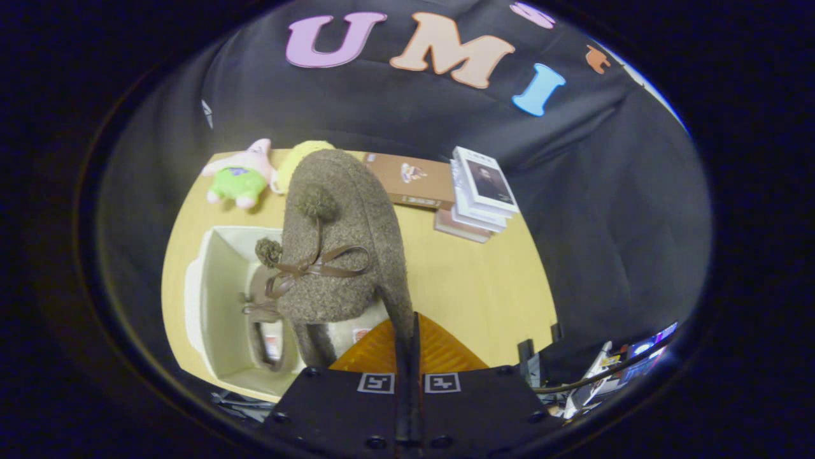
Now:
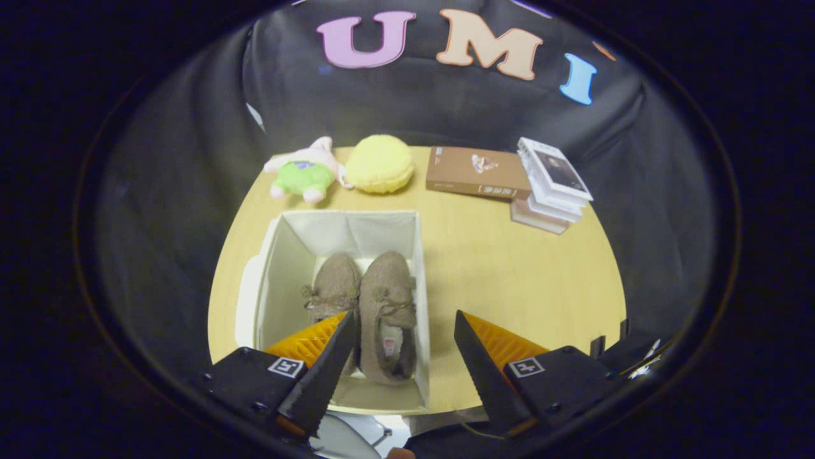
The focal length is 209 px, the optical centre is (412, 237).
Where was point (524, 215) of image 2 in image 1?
[446, 225]
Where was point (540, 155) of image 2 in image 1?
[473, 165]
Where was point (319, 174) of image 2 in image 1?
[252, 181]
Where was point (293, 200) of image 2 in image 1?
[228, 204]
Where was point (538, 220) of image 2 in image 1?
[461, 230]
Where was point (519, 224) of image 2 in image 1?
[442, 233]
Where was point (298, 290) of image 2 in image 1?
[234, 296]
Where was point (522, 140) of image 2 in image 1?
[457, 149]
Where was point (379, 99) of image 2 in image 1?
[323, 100]
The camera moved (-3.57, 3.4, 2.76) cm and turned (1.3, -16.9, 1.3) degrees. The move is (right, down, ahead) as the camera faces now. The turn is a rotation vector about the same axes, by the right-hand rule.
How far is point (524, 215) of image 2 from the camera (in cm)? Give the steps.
Match in image 1: (446, 225)
Lens distortion: too large to triangulate
Depth by eye ≈ 46.0 cm
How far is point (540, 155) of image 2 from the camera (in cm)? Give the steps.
Match in image 1: (473, 165)
Lens distortion: too large to triangulate
Depth by eye ≈ 50.3 cm
